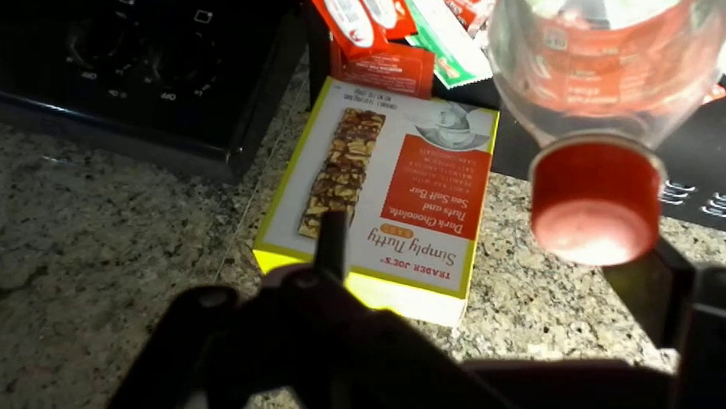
From the viewpoint of this photo, the surface at 345,194 is 377mm away.
In camera coordinates, the surface at 722,320 has a depth of 99mm.
The surface at 528,241 sits 548mm from the camera.
A string stretched from the red-capped bottle @ 608,59 to the surface at 528,241 would measure 413mm.
Between the surface at 722,299 and the surface at 677,19, the one that comes first in depth is the surface at 722,299.
The estimated depth of the red-capped bottle @ 608,59 from the camera is 152mm.
The surface at 664,323 has a depth from the camera of 131mm.
